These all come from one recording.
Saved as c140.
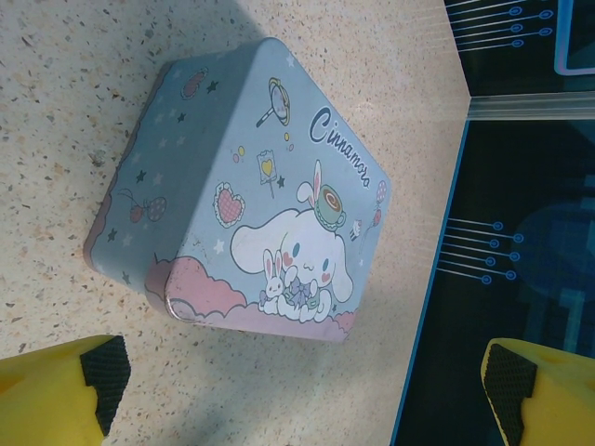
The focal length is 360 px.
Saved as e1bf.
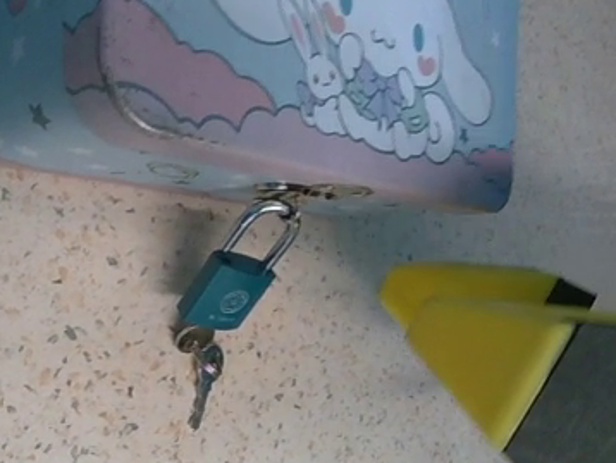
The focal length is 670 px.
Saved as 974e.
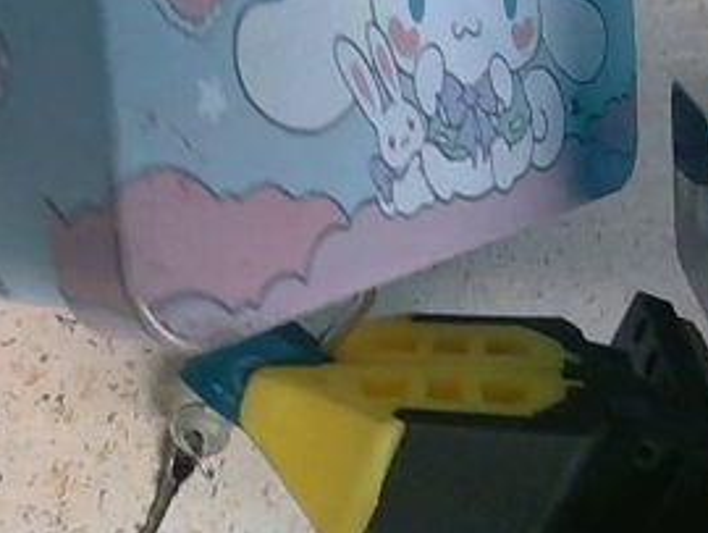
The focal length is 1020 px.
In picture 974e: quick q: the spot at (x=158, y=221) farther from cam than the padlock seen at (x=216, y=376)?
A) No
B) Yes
A

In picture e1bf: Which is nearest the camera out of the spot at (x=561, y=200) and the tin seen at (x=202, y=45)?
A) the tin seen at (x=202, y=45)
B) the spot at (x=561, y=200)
A

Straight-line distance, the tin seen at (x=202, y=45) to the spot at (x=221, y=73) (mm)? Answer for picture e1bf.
7 mm.

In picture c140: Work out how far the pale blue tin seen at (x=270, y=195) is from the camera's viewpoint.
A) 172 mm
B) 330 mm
A

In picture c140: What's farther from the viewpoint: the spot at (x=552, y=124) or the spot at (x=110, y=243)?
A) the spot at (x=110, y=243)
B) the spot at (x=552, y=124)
B

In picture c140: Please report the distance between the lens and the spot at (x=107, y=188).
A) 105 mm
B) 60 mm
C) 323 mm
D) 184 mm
D

